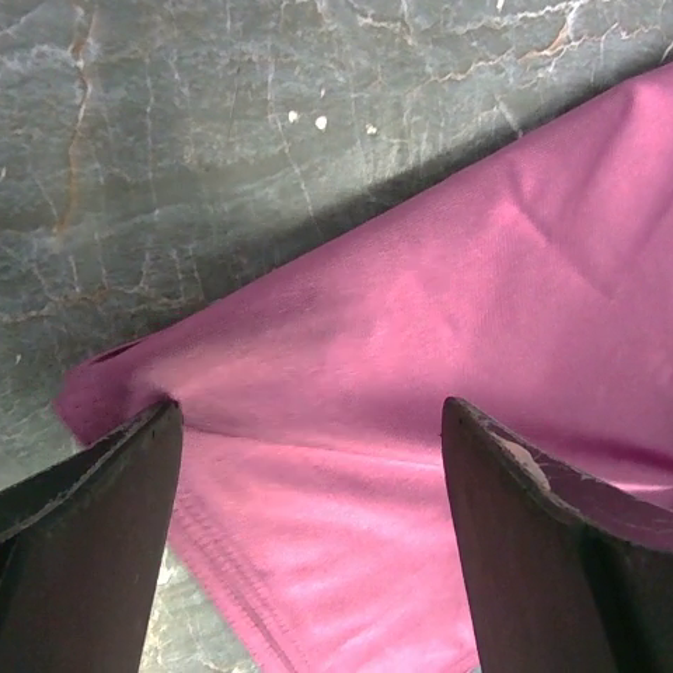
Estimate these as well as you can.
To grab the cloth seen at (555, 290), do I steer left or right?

Right

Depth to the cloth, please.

~7.8 inches

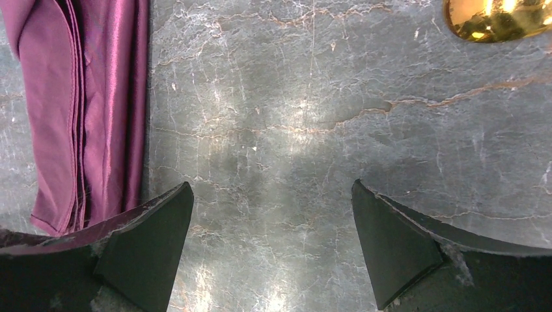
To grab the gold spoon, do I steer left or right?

Right

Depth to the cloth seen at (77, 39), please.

~9.5 inches

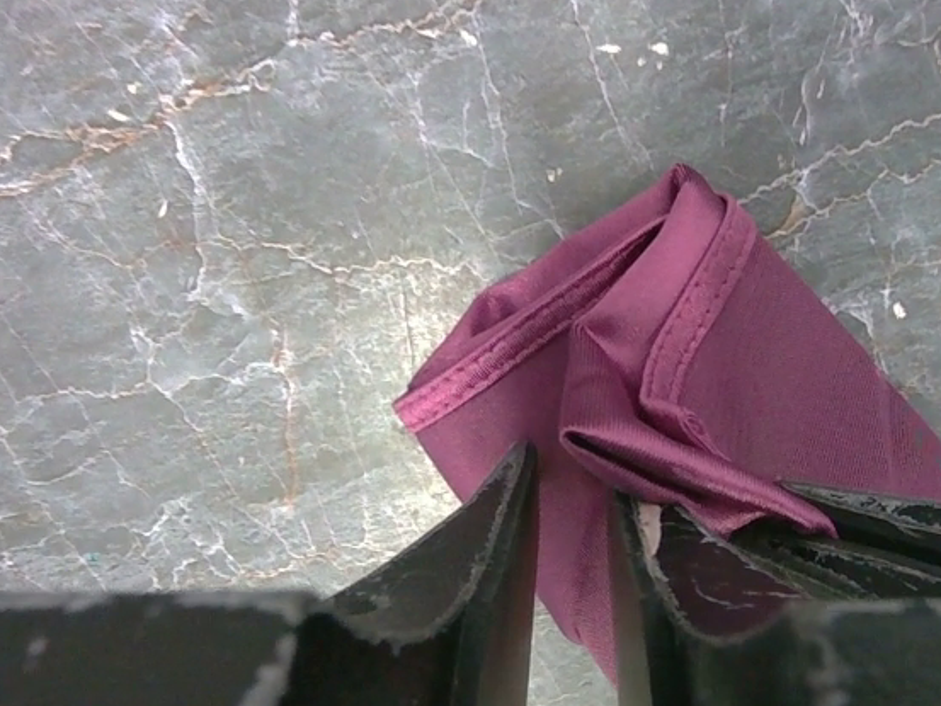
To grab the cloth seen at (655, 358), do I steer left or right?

Right

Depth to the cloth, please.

~5.4 inches

